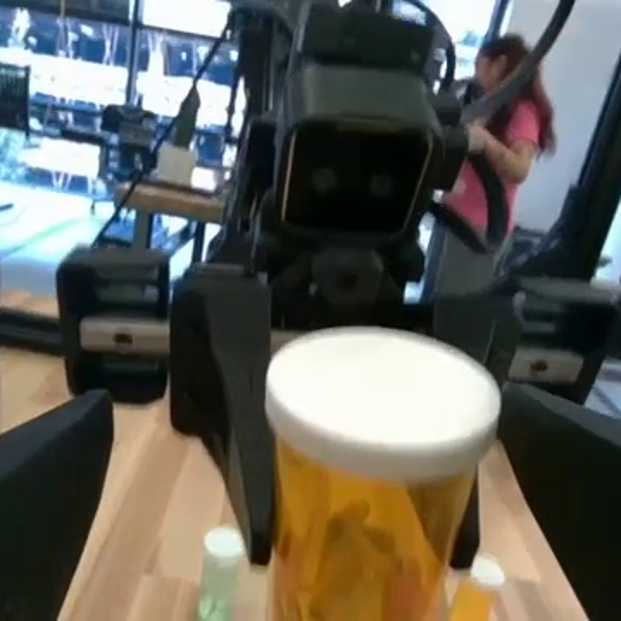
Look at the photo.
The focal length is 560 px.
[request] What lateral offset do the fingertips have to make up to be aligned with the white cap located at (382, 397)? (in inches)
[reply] Right: 0.5 in
